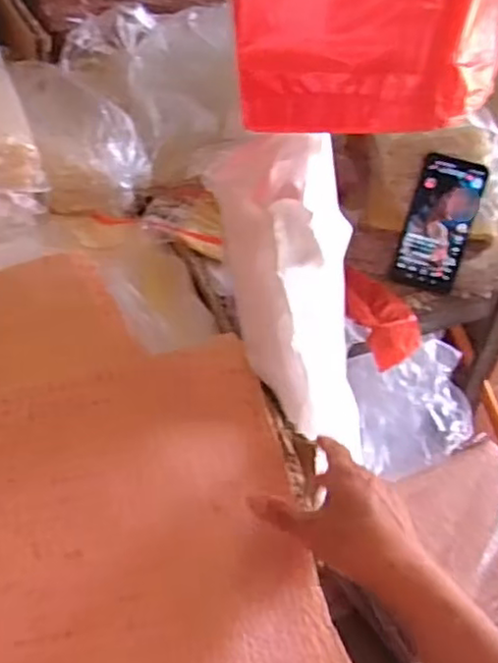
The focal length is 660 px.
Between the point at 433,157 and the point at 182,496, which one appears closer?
the point at 182,496

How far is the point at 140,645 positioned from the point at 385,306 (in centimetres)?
45.0

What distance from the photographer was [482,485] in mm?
904

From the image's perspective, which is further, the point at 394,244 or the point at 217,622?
the point at 394,244

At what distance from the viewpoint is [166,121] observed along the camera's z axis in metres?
0.939

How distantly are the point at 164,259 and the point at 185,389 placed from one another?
256mm

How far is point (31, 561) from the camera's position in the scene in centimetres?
44.7

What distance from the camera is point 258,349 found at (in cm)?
53.8

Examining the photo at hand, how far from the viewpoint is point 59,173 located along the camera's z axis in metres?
0.787

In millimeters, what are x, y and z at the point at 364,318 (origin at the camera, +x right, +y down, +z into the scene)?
(130, -15, 747)

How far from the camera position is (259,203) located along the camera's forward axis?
0.450 metres

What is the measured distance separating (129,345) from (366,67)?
331 millimetres

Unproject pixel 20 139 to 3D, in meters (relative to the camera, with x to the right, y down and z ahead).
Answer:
(-0.251, -0.210, 0.708)

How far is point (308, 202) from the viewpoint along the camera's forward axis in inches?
20.15

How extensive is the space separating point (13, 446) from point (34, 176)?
1.223 ft

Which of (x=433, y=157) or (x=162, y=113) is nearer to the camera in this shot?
(x=433, y=157)

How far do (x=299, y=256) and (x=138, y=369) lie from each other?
0.559 ft

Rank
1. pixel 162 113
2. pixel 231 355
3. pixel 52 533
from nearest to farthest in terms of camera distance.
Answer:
pixel 52 533
pixel 231 355
pixel 162 113

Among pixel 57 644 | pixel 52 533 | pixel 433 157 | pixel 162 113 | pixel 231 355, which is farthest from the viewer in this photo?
pixel 162 113

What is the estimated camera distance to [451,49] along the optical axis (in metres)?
0.311

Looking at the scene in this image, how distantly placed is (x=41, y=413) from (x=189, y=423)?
0.390ft

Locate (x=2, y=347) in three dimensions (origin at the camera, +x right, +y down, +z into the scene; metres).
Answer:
(-0.212, 0.014, 0.564)

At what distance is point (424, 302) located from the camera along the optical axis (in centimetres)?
77.9
